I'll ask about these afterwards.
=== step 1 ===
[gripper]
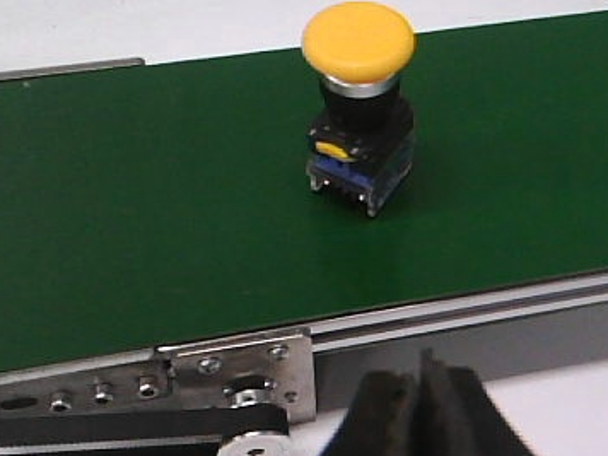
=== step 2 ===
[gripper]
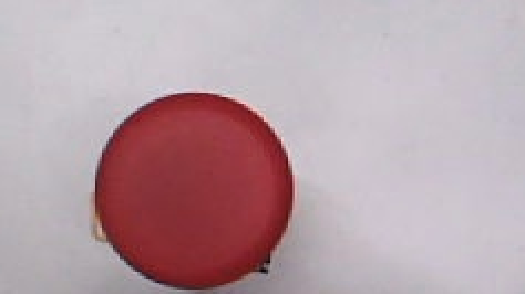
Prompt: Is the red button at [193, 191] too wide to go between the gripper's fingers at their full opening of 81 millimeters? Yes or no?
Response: no

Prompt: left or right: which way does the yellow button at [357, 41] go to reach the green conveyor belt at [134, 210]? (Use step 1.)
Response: left

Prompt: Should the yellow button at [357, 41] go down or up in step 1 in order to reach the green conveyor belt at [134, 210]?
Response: down

